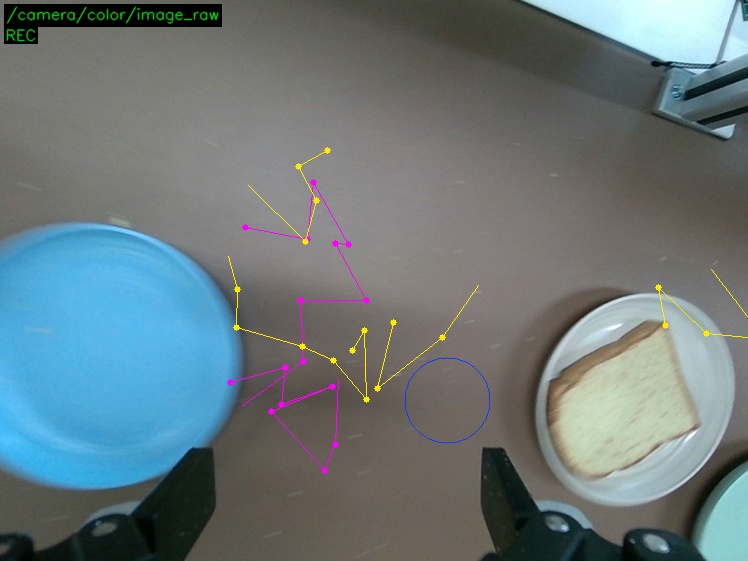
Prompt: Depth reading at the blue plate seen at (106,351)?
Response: About 13.8 inches.

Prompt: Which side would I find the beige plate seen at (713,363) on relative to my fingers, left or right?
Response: Right.

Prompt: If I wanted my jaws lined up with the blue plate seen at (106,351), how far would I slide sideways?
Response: Left by 8.0 inches.

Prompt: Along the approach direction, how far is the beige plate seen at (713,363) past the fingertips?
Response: About 10.5 inches.

